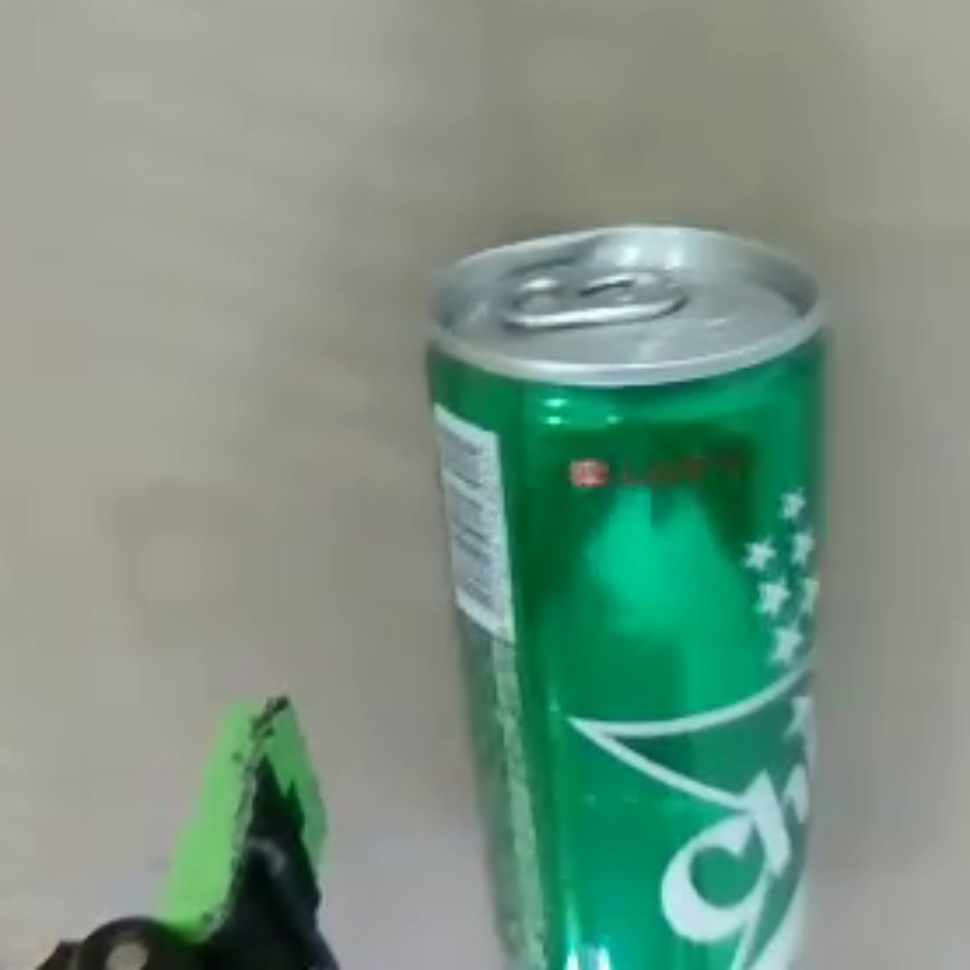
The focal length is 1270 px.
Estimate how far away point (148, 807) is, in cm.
22.0
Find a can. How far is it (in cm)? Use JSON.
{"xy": [621, 372], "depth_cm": 14.1}
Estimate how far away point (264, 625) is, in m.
0.207
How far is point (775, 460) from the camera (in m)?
0.149
